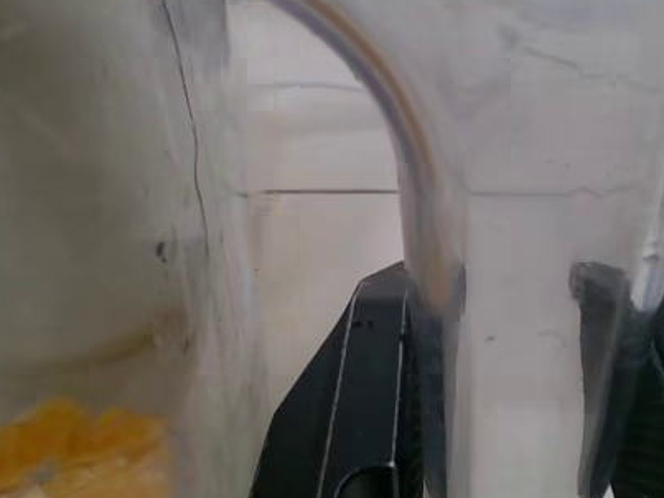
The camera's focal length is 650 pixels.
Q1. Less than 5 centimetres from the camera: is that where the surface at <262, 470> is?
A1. no

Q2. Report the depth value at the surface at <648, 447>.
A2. approximately 6.2 centimetres

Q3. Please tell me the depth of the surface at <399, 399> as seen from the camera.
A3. approximately 6.7 centimetres

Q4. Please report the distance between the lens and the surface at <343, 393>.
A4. approximately 6.4 centimetres

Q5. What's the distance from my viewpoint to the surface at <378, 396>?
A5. approximately 6.6 centimetres

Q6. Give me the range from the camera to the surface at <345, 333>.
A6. approximately 6.9 centimetres

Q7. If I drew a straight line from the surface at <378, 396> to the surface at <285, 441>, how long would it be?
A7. approximately 1.0 centimetres

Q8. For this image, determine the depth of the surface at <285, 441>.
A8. approximately 6.2 centimetres

